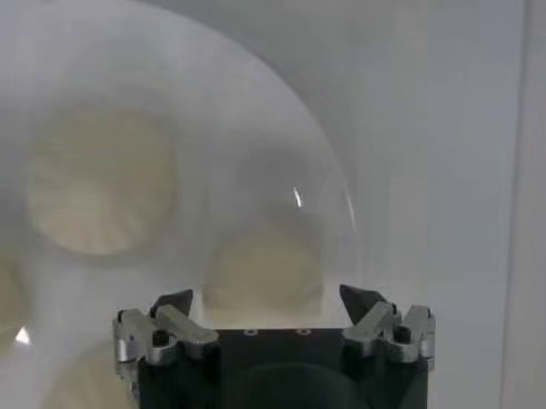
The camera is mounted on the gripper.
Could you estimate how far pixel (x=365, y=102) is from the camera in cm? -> Roughly 28.2 cm.
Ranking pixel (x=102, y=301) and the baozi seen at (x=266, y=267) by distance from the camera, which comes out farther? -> The baozi seen at (x=266, y=267).
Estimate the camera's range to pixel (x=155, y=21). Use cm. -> Roughly 20.0 cm.
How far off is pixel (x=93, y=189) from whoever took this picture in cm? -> Roughly 20.7 cm.
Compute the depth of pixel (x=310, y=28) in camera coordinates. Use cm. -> Roughly 26.4 cm.
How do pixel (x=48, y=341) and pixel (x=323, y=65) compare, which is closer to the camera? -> Pixel (x=48, y=341).
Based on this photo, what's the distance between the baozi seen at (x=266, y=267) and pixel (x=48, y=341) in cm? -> Roughly 13.7 cm.
